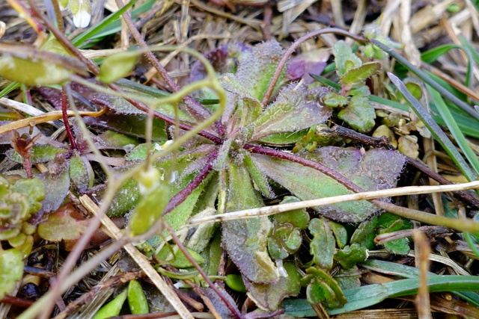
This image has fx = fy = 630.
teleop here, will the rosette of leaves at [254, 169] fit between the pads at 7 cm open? yes
